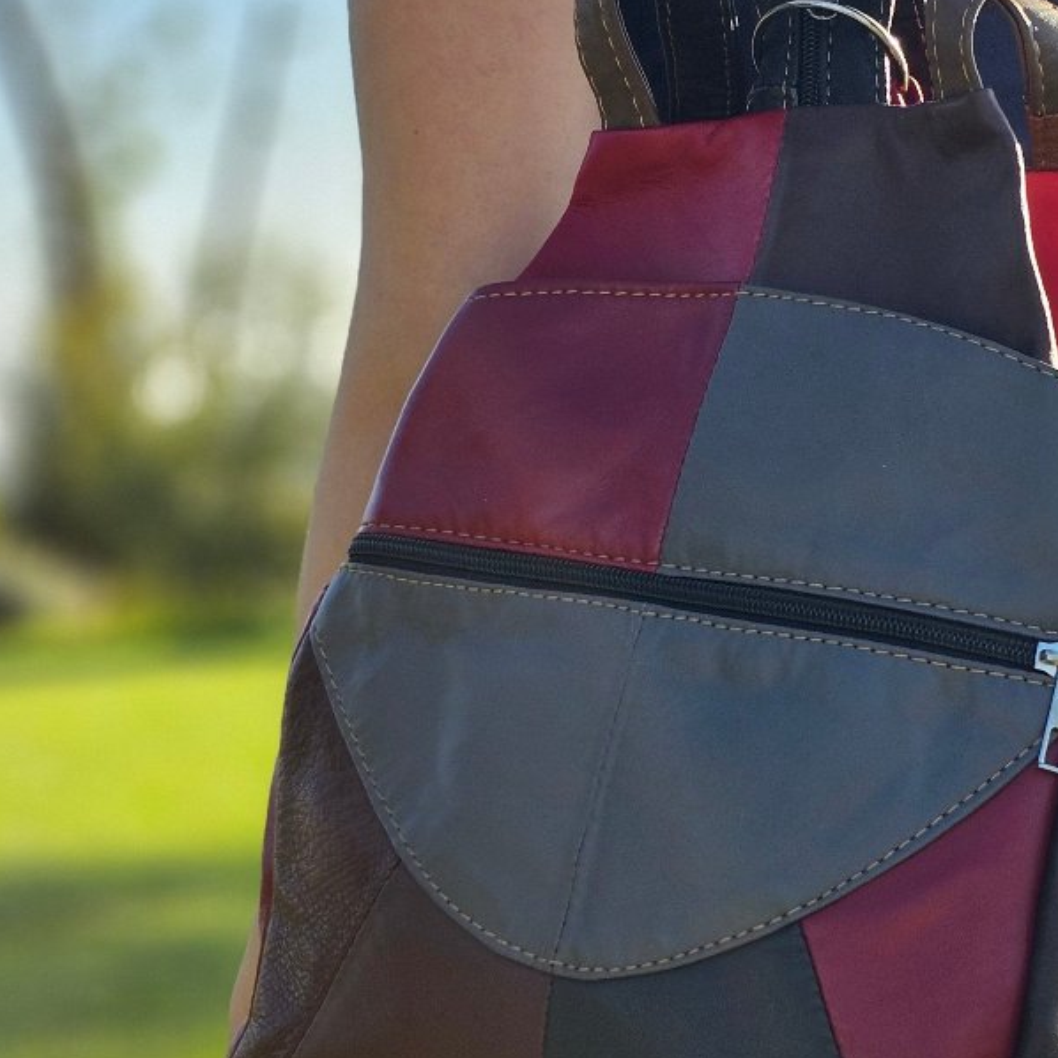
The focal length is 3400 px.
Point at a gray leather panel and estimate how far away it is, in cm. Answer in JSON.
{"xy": [644, 761], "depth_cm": 90.7}
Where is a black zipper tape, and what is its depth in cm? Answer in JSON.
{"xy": [705, 595], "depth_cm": 92.0}
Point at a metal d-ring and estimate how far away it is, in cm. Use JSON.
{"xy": [839, 11], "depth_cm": 96.0}
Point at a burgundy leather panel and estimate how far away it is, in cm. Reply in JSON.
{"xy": [968, 1007], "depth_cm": 89.2}
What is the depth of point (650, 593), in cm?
92.5
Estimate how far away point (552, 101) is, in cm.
99.9
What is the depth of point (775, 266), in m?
0.94
